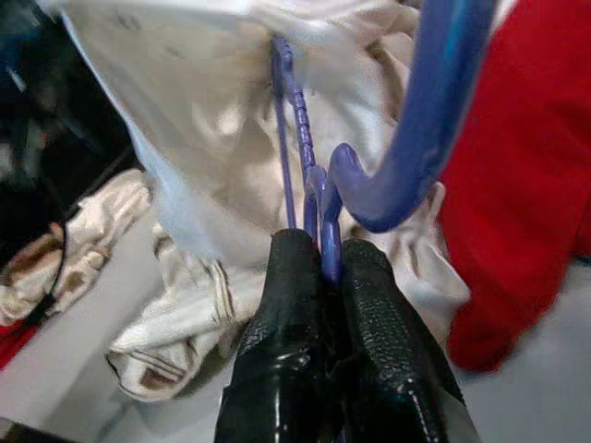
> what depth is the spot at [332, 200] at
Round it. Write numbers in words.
three inches
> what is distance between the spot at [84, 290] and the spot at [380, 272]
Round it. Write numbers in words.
twenty-nine inches
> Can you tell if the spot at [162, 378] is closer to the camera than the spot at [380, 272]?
nope
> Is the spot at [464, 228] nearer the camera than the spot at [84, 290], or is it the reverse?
the spot at [464, 228]
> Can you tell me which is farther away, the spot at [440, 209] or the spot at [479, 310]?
the spot at [440, 209]
